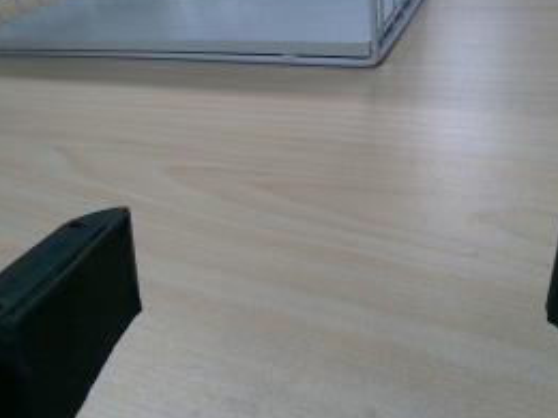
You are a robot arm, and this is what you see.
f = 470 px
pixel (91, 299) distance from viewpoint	0.077 metres.
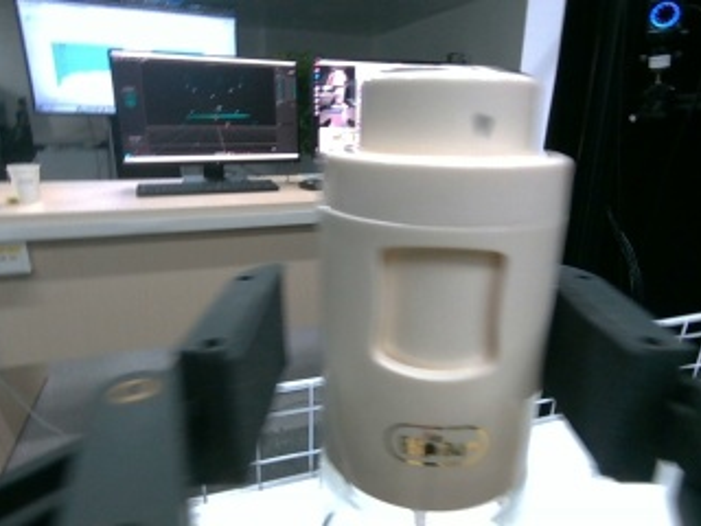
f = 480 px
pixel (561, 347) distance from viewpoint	0.083 metres.
